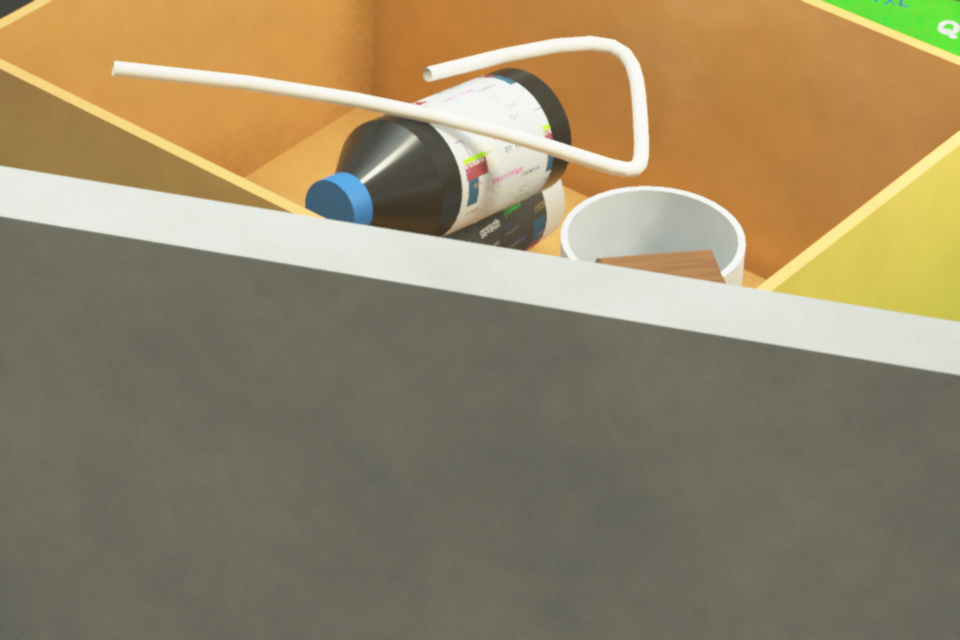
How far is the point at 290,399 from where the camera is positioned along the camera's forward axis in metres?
0.77

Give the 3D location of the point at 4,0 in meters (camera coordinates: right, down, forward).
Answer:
(-0.448, -0.301, 3.040)

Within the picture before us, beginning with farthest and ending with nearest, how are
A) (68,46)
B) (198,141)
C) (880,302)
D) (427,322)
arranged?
1. (198,141)
2. (68,46)
3. (880,302)
4. (427,322)

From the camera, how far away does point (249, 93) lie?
66.39 inches

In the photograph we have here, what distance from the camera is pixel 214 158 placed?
1.68m

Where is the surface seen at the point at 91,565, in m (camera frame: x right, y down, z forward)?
(-0.099, 0.062, 0.821)

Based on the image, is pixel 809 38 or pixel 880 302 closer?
pixel 880 302

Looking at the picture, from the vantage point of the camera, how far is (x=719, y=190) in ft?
5.38

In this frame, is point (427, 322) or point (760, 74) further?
point (760, 74)

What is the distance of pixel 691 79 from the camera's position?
5.308 feet

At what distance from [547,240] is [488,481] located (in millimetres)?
903

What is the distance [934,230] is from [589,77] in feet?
0.86

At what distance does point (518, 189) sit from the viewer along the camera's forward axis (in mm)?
1549

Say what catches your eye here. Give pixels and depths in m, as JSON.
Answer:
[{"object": "bottle", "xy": [446, 161], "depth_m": 1.500}]

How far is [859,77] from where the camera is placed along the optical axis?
5.073 ft

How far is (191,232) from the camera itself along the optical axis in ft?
2.49

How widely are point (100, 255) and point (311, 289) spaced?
52 mm

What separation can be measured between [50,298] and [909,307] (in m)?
0.76
